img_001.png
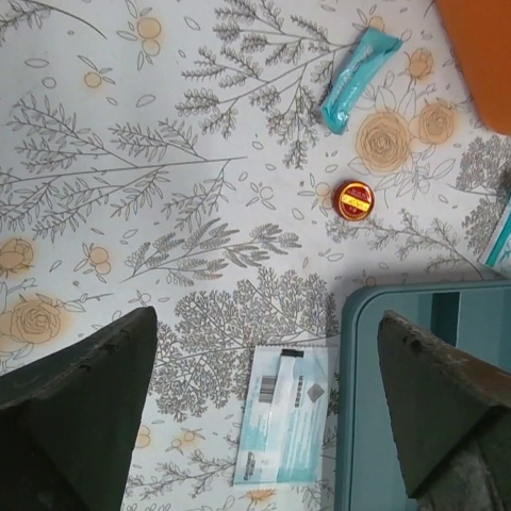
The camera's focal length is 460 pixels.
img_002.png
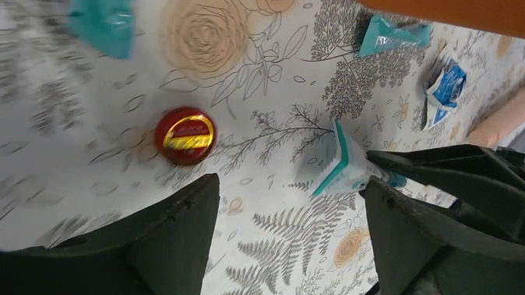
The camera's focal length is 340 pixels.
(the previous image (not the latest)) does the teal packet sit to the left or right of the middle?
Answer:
Right
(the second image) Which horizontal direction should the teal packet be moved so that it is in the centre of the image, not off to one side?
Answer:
Right
